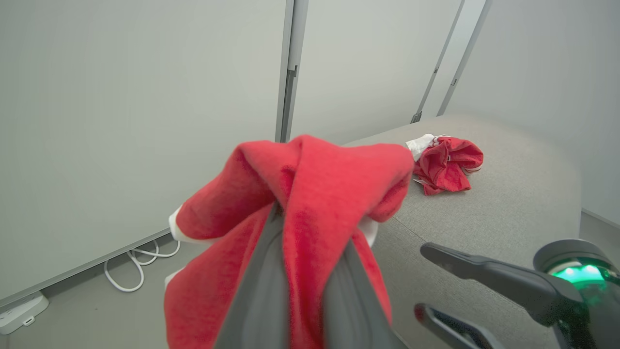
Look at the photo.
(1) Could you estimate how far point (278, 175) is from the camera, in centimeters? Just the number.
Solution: 8.2
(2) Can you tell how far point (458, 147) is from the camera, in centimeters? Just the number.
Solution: 45.7
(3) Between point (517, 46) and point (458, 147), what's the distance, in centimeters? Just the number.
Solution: 109.4
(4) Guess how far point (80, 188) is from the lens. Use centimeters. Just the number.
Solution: 46.9
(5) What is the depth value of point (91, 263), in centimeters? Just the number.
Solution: 55.4
